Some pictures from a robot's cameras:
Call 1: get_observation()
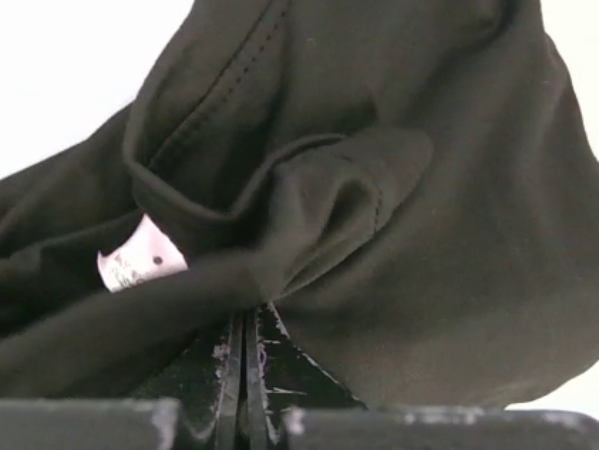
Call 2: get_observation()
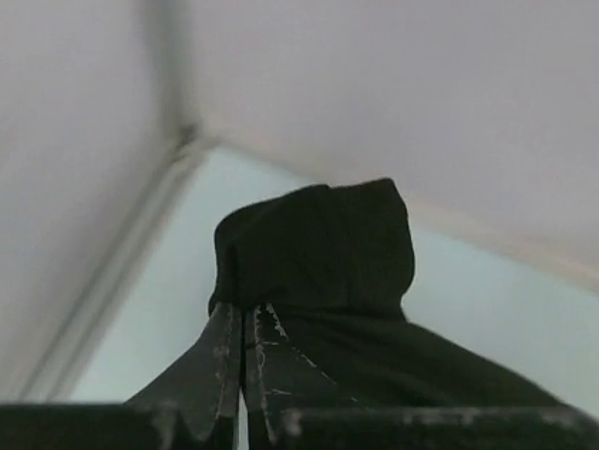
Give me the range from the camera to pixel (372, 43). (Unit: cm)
roughly 52.8 centimetres
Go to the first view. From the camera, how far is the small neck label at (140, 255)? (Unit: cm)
roughly 13.6 centimetres
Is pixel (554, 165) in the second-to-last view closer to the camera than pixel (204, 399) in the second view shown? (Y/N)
N
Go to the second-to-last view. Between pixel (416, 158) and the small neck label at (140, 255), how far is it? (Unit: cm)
roughly 7.6 centimetres
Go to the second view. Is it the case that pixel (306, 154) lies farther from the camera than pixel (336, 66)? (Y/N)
Y
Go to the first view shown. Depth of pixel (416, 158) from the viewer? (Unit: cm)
roughly 15.0 centimetres
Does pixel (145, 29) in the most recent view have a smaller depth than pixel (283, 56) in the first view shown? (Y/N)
N
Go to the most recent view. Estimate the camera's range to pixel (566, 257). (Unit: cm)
roughly 67.2 centimetres
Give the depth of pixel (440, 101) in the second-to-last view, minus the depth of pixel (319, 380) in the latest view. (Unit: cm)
6.7 centimetres
